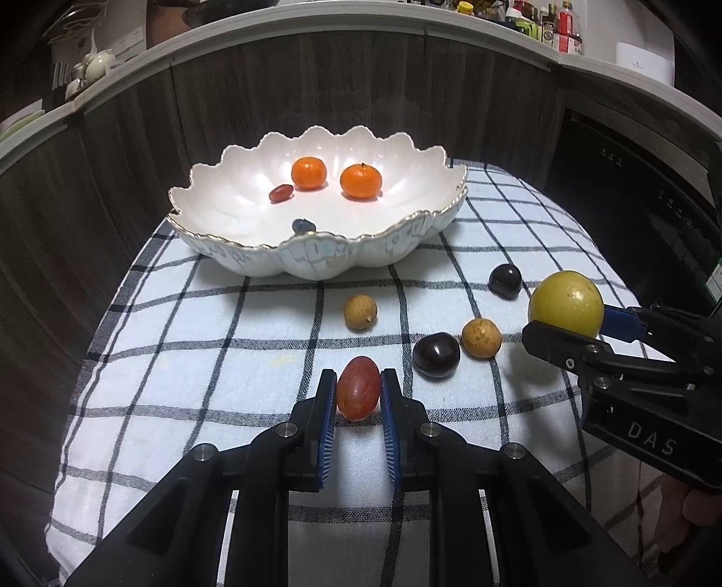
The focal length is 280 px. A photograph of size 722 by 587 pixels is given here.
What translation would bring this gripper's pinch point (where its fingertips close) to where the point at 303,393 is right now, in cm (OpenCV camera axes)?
(-3.2, 1.6, 2.6)

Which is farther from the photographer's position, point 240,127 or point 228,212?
point 240,127

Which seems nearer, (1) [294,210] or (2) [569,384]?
(2) [569,384]

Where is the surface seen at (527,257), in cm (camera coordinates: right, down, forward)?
(17.4, -5.1, 24.2)

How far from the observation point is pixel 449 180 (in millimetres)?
240

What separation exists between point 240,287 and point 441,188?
20.9cm

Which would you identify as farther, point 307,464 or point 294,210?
point 294,210

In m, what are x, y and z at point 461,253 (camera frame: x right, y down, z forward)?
(0.098, -0.052, 0.247)

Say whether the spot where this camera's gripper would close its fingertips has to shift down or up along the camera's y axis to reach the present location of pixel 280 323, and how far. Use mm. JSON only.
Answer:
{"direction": "up", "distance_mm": 24}

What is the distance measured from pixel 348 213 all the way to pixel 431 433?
24.5cm

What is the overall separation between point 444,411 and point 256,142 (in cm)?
68.5

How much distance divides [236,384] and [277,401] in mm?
30

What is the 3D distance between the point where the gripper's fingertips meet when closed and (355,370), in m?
0.016

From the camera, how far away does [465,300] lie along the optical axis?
8.08 inches

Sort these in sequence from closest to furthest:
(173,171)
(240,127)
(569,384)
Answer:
(569,384) < (240,127) < (173,171)

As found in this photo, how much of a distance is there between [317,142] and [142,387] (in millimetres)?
348

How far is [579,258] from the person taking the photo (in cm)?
23.7

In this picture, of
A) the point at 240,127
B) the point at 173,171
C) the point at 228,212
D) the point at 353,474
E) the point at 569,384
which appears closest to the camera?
the point at 353,474

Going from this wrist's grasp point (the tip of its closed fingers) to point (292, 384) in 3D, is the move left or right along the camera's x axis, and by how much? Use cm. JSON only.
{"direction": "left", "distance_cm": 3.9}

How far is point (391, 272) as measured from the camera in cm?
22.6

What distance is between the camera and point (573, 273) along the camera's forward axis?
121mm

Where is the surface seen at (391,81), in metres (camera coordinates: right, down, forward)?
(0.076, -0.509, 0.469)

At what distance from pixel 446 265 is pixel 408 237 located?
80 mm

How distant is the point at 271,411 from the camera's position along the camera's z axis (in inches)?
5.81

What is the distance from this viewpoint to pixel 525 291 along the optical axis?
211mm

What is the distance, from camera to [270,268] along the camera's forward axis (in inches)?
6.79

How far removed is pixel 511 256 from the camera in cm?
24.4
